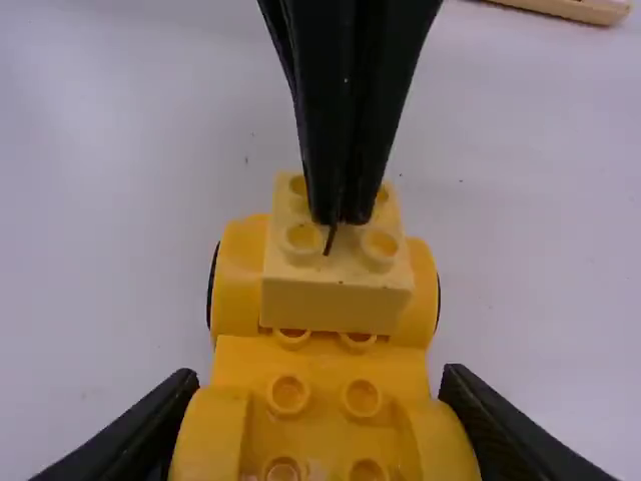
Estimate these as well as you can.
I'd like the distance from the camera to pixel (107, 165).
A) 26.4 cm
B) 15.3 cm
C) 45.7 cm

B

What's the as-the-crow-flies distance from pixel (107, 165) to pixel (299, 410)?
A) 22.7 cm
B) 6.9 cm
C) 12.5 cm
D) 3.8 cm

C

Looking at this photo, is pixel (178, 397) or pixel (489, 108) farther from where the picture was taken?
A) pixel (178, 397)
B) pixel (489, 108)

B

Pixel (531, 311) — depth?
A) 9.1 cm
B) 13.9 cm

B

Distance, pixel (18, 80) to pixel (531, 311)?
A) 23.8 cm
B) 105.3 cm
C) 50.1 cm
D) 221.3 cm

A

Tell me which of pixel (18, 80) and pixel (299, 410) sits nearer to the lens.
A) pixel (18, 80)
B) pixel (299, 410)

B

Can you tell if pixel (374, 295) is more than 7 cm away from the camera?
A) No
B) Yes

B

Distance, pixel (374, 295) to pixel (178, 397)?
A) 4.5 cm
B) 6.4 cm
C) 2.3 cm
D) 3.2 cm

A

